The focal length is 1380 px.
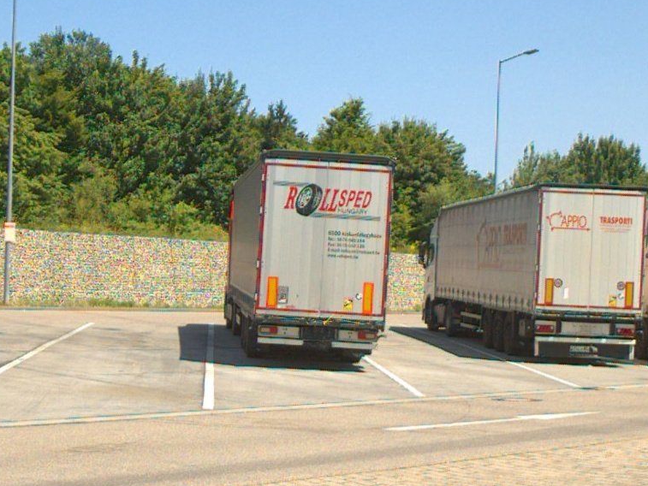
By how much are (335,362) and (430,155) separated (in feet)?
143

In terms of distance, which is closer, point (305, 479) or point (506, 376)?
point (305, 479)

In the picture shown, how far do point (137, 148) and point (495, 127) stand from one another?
20356 mm

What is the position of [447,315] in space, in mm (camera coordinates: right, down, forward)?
(3870, 2184, 43838)

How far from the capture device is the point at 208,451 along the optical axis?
13.4m

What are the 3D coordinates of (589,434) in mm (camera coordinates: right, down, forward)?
(3000, 2073, 15812)

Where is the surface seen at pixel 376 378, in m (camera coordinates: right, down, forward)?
(0.96, 2.40, 25.71)

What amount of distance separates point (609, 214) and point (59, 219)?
27531 millimetres

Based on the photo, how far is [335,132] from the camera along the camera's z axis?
213ft

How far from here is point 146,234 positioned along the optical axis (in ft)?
180

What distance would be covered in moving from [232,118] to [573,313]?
31.3 metres

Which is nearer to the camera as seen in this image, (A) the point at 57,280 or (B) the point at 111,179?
(A) the point at 57,280

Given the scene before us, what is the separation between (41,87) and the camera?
5557cm

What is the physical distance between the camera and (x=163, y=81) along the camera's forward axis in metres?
59.1

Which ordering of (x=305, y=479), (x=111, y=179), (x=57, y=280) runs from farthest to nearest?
(x=111, y=179), (x=57, y=280), (x=305, y=479)

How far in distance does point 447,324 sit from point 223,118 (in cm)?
2092

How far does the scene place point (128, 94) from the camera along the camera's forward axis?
5738 centimetres

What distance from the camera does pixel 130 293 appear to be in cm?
5228

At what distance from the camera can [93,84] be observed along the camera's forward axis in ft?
186

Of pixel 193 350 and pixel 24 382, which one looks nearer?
pixel 24 382

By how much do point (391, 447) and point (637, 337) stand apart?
65.5ft

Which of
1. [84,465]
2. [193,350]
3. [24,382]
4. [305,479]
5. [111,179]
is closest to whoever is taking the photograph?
[305,479]

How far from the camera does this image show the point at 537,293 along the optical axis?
32488 millimetres
